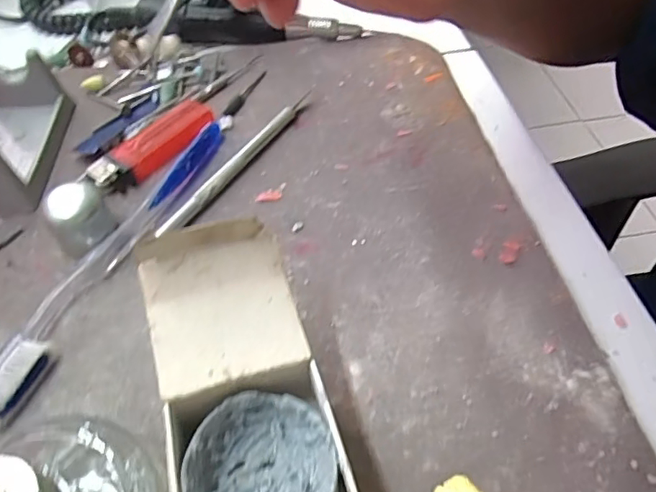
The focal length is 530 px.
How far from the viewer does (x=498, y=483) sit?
0.637 ft

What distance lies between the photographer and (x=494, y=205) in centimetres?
27.6

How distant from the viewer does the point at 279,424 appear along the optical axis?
0.193 meters

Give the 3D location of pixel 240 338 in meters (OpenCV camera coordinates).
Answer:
(-0.032, 0.033, 0.189)

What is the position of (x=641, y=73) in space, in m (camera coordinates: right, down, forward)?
(0.192, -0.105, 0.342)

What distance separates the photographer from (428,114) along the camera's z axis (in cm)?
32.3

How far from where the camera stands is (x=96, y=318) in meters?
0.238

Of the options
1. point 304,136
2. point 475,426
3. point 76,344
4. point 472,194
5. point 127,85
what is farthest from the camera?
point 127,85

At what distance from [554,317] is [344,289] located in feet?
0.299

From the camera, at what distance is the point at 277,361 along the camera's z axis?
0.184 m

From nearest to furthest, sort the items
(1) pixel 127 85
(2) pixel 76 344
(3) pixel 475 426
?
1. (3) pixel 475 426
2. (2) pixel 76 344
3. (1) pixel 127 85

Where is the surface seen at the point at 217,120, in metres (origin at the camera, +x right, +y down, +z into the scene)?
(-0.066, -0.075, 0.314)

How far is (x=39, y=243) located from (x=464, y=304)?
21.0 cm

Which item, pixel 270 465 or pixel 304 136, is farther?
pixel 304 136

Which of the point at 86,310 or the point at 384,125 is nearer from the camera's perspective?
the point at 86,310

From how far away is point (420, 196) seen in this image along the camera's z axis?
0.282m

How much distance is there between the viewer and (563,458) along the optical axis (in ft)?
0.656

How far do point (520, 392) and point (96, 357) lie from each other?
0.177 metres

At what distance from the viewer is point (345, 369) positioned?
222 mm

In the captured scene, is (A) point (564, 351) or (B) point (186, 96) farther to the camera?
(B) point (186, 96)

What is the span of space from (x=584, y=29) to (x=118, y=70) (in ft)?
0.975

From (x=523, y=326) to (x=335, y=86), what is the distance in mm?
191

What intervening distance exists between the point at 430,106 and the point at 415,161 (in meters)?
0.049
